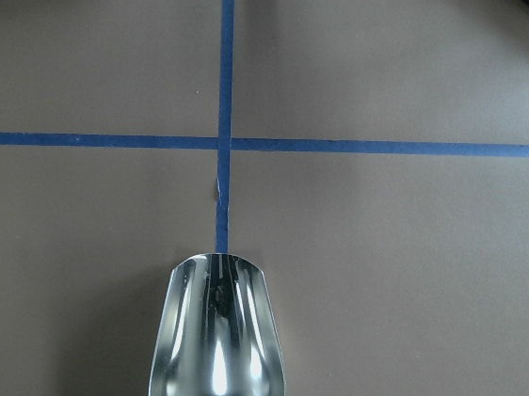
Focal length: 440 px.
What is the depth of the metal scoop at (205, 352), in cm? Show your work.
Real size ≈ 9.2 cm
Opposite edges: (154, 352), (280, 352)
Size in the image = 280 − 154 = 126 px
Distance from the camera = focal length × real size / size in the image = 440 × 9.2 / 126 = 32.1 cm
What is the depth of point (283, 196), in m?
0.352
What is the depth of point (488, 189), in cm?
35.6
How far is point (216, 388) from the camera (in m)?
0.321
